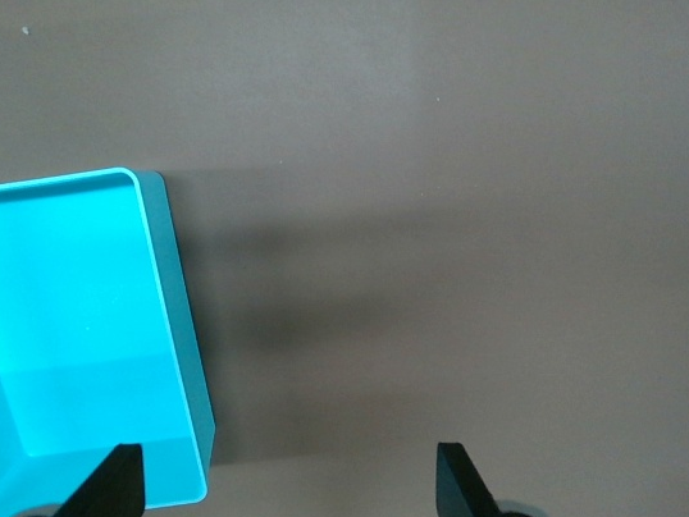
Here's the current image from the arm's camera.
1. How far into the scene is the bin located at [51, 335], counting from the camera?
Its depth is about 520 millimeters.
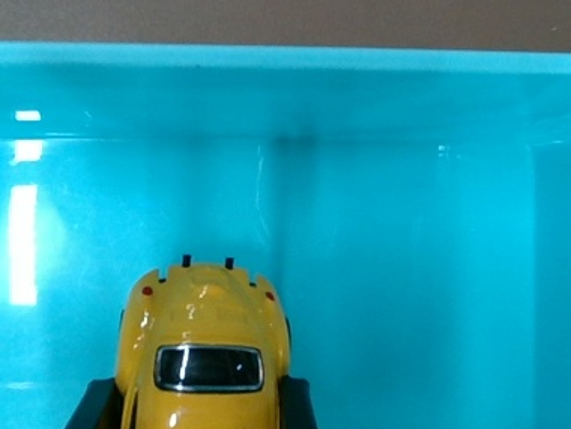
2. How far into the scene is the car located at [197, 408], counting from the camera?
Its depth is about 137 millimeters.
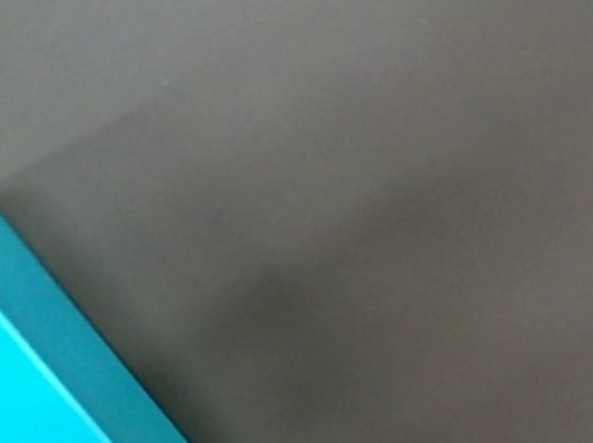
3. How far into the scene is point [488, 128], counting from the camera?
Its depth is about 500 millimeters.
